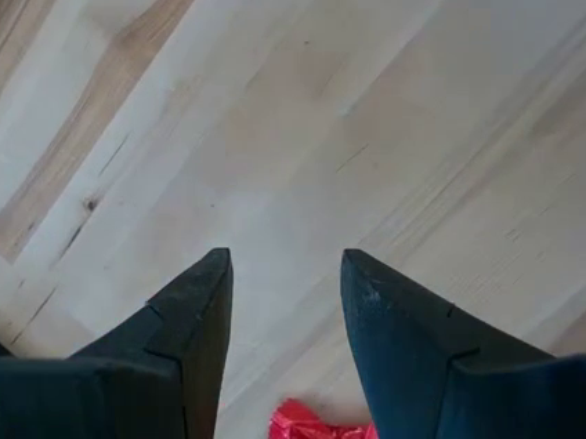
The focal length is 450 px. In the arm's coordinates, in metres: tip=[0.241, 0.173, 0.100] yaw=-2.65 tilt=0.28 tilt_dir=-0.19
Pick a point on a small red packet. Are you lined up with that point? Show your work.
Small red packet: pixel (292, 418)
Where the gripper would land: (322, 193)
Error right in the picture ≈ -0.012 m
Error up in the picture ≈ -0.120 m
Picture right, in the arm's axes = (cos(yaw), sin(yaw)) = (cos(-2.65), sin(-2.65)) = (-0.882, -0.472)
Picture up, in the arm's axes = (-sin(yaw), cos(yaw)) = (0.472, -0.882)
Move = error right * picture right + error up * picture up = -0.012 * (-0.882, -0.472) + (-0.120) * (0.472, -0.882) = (-0.046, 0.112) m
Target = tip + move = (0.241, 0.173) + (-0.046, 0.112) = (0.195, 0.285) m
Distance to move = sqrt((-0.046)^2 + 0.112^2) = 0.121 m
Lined up (within 0.02 m)? 0.121 >= 0.02, so no
